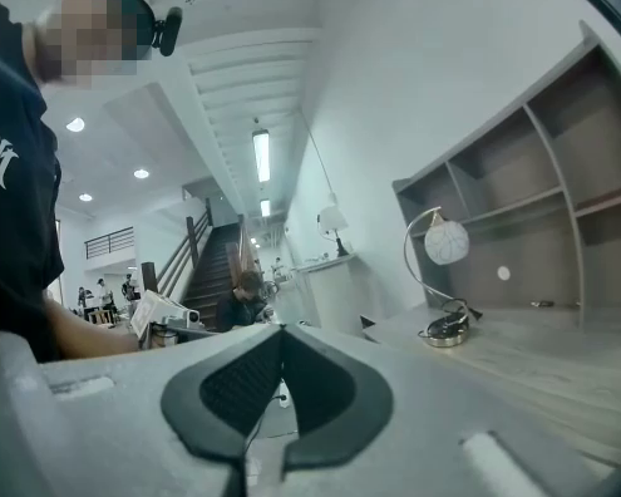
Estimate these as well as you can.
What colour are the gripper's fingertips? Black
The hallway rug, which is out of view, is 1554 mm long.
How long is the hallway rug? 1554 mm
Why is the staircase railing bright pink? The staircase railing isn't pink; it's dark brown.
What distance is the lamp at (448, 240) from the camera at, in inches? 18.7 inches
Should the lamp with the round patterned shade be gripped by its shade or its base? Base
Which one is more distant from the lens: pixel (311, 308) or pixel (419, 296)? Pixel (311, 308)
